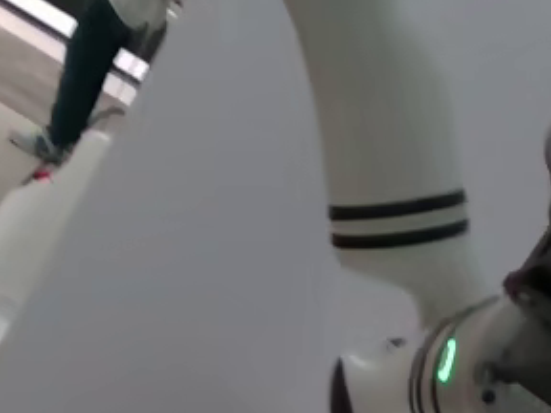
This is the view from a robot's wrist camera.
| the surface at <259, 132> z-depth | 803 mm. |
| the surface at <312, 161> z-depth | 798 mm. |
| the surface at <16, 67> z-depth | 4595 mm. |
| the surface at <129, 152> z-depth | 821 mm. |
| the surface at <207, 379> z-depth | 820 mm. |
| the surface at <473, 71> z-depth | 776 mm. |
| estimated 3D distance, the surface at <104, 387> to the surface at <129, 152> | 169 mm. |
